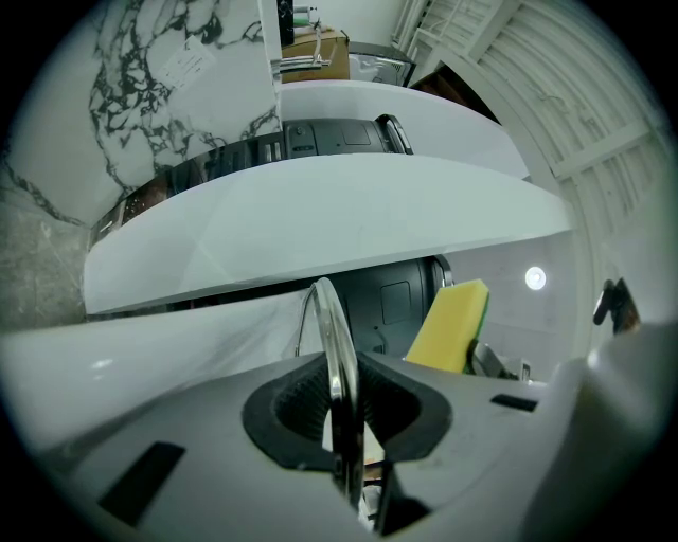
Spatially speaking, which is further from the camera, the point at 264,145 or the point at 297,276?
the point at 264,145

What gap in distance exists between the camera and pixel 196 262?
0.735 ft

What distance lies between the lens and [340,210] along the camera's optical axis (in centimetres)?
26.2

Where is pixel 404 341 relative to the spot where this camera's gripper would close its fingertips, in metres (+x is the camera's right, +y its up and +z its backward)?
(0.260, -0.241, -0.508)

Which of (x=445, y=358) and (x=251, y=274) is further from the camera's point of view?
(x=251, y=274)

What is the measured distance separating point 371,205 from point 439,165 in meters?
0.225

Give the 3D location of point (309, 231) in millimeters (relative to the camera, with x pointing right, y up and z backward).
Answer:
(-50, 66, -253)

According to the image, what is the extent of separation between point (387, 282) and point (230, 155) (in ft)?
2.801

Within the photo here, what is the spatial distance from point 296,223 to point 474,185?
1.466ft

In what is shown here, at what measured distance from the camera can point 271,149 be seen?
55.1 centimetres

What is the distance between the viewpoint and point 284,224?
9.80 inches

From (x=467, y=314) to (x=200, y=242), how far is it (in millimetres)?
406

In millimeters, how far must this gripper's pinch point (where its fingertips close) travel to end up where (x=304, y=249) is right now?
179

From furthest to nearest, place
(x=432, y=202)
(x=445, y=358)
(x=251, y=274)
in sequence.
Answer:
1. (x=432, y=202)
2. (x=251, y=274)
3. (x=445, y=358)

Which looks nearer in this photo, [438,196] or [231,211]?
[231,211]

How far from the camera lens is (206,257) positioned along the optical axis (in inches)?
8.95

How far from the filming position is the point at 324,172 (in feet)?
0.870

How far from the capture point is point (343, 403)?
87mm

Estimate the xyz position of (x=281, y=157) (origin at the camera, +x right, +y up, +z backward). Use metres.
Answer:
(-0.246, 0.476, -0.556)

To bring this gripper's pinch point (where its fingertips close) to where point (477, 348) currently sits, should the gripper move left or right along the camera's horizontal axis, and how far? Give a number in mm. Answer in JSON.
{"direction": "right", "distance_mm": 135}

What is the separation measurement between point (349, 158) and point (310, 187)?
4.03 inches

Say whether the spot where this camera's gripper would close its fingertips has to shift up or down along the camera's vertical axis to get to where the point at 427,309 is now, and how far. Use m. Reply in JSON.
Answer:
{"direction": "down", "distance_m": 0.105}

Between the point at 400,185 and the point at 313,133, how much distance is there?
58.6 centimetres

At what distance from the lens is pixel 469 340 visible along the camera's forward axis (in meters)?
0.136

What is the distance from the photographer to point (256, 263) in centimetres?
23.9

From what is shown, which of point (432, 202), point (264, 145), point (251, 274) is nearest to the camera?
point (251, 274)

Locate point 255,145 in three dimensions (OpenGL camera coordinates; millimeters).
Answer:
(-370, 552, -540)
